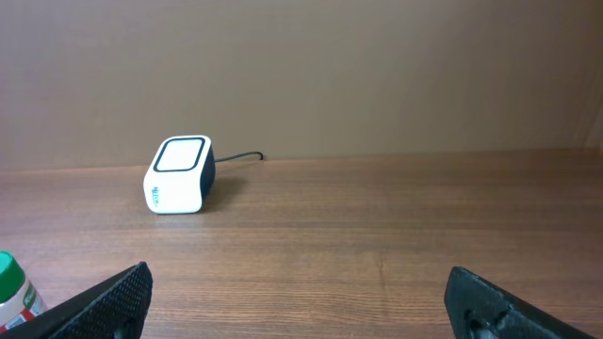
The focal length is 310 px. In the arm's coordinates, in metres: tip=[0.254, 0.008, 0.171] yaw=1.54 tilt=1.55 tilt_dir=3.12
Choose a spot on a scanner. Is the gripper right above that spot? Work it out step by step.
Scanner: at (179, 176)
Where the gripper would land: below the picture
Gap right in the picture ≈ -0.190 m
Gap up in the picture ≈ 0.334 m
Picture right, in the arm's axes = (cos(yaw), sin(yaw)) = (cos(1.54), sin(1.54)) = (0.031, 1.000)
Picture up, in the arm's axes = (-sin(yaw), cos(yaw)) = (-1.000, 0.031)
Move = gap right × picture right + gap up × picture up = -0.190 × (0.031, 1.000) + 0.334 × (-1.000, 0.031) = (-0.340, -0.180) m
Goal = tip + move = (0.254, 0.008) + (-0.340, -0.180) = (-0.086, -0.172) m
Distance to move = √((-0.340)² + (-0.180)²) = 0.385 m
Lined up (within 0.02 m)? 0.385 ≥ 0.02, so no
